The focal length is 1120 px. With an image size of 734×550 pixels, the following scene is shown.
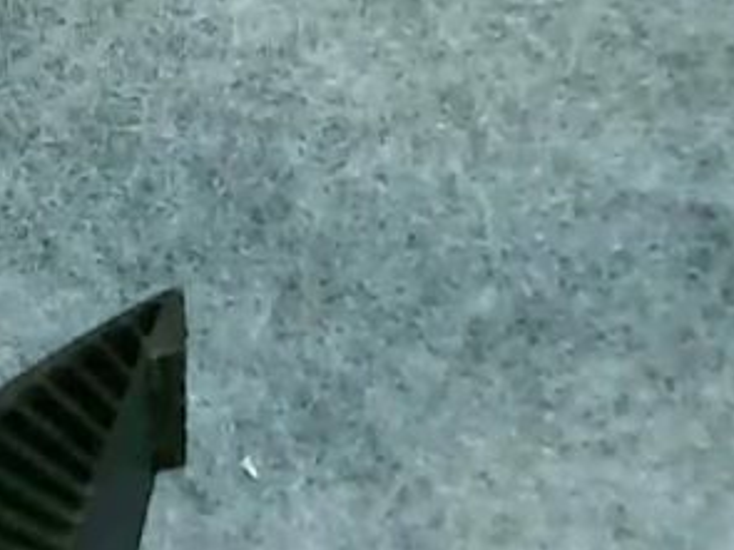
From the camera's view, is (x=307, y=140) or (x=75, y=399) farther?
(x=307, y=140)

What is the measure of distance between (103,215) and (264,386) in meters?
0.03

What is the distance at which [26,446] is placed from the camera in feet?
0.33

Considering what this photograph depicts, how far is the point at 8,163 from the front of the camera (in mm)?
159

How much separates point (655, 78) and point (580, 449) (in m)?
0.05

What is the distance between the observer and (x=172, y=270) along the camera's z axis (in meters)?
0.15

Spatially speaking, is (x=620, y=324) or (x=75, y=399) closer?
(x=75, y=399)

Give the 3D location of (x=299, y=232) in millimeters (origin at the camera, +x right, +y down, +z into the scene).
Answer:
(-9, -6, 151)

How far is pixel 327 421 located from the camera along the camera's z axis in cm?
14.8

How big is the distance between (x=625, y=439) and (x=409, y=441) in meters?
0.03

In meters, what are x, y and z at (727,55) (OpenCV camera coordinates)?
(0.045, -0.027, 0.145)

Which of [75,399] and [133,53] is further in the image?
[133,53]

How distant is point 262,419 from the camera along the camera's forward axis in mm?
149

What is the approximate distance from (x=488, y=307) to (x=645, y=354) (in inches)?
0.75

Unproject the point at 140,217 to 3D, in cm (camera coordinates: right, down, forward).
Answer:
(-3.2, -0.8, 15.5)

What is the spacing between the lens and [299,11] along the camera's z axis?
0.506 ft

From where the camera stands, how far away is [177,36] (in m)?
0.16

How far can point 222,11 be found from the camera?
15.6 cm

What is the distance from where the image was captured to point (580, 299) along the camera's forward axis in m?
0.14

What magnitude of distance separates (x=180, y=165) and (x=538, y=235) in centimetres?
4.9
